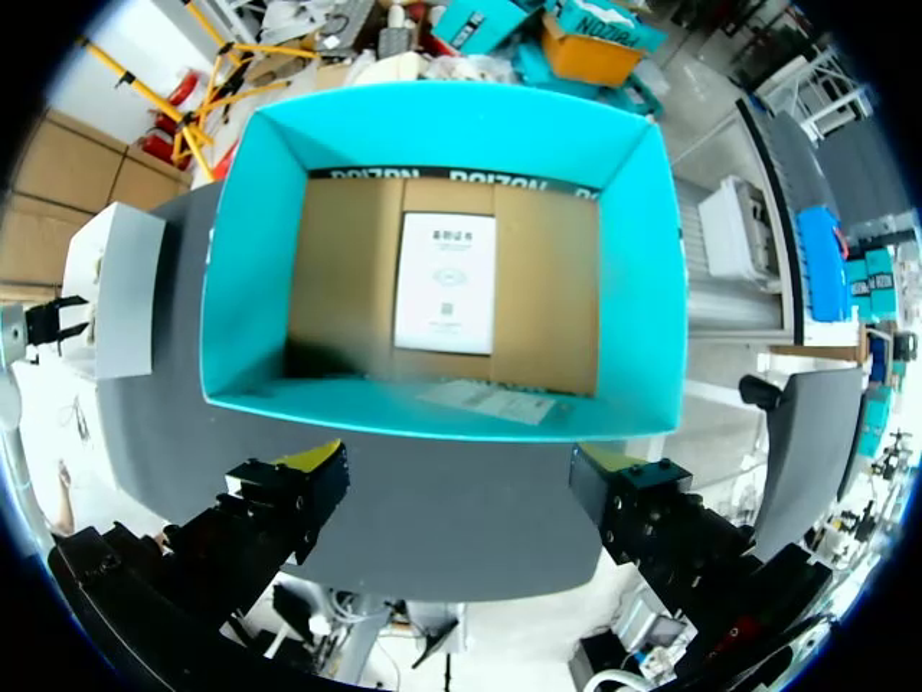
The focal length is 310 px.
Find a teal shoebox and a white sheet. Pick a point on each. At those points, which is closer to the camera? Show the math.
Teal shoebox: pixel (434, 411), depth ~ 23.5 cm
White sheet: pixel (448, 281), depth ~ 34.5 cm
Compare the depths: 23.5 < 34.5
Answer: teal shoebox
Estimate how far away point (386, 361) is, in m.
0.345
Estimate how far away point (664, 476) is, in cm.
6.9
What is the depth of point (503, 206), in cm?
34.1
